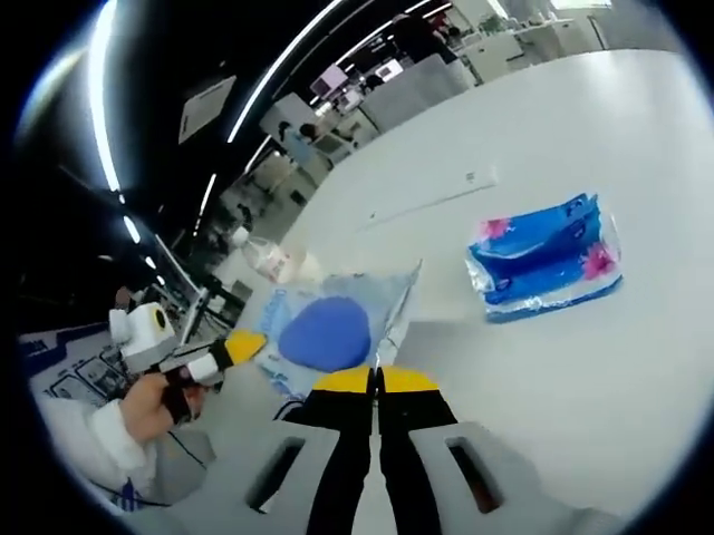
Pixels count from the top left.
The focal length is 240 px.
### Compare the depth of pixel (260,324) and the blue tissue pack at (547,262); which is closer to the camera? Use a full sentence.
Depth-wise, of pixel (260,324) and the blue tissue pack at (547,262), the nearer is the blue tissue pack at (547,262).

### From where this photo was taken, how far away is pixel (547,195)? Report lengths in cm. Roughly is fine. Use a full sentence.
Pixel (547,195) is at a depth of 20 centimeters.

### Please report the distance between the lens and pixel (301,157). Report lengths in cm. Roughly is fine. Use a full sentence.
The estimated depth of pixel (301,157) from the camera is 337 centimeters.

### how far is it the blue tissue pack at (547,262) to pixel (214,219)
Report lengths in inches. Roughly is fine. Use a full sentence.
A straight line from the blue tissue pack at (547,262) to pixel (214,219) would be 232 inches long.

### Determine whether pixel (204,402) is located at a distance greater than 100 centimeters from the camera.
no

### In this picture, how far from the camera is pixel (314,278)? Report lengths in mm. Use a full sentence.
Pixel (314,278) sits 328 millimeters from the camera.

